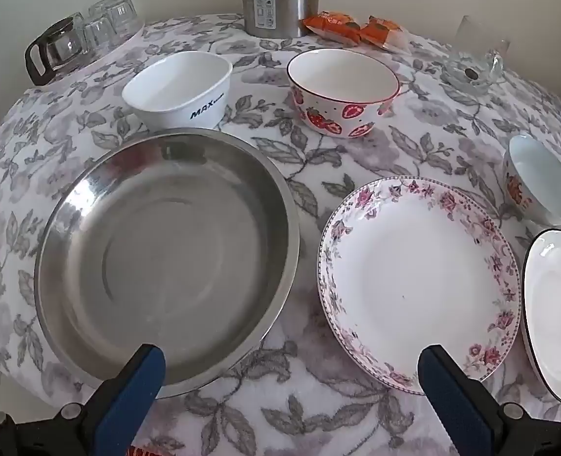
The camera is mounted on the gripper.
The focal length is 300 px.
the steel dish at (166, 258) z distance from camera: 23.8 centimetres
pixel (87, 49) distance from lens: 41.6 centimetres
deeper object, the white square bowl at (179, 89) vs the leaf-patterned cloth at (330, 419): the white square bowl
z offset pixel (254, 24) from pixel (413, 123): 9.8 centimetres
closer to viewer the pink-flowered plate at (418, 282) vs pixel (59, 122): the pink-flowered plate at (418, 282)
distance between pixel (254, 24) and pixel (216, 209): 36.1 centimetres
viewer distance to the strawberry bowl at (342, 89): 33.3 centimetres
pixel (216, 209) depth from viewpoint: 25.9 centimetres
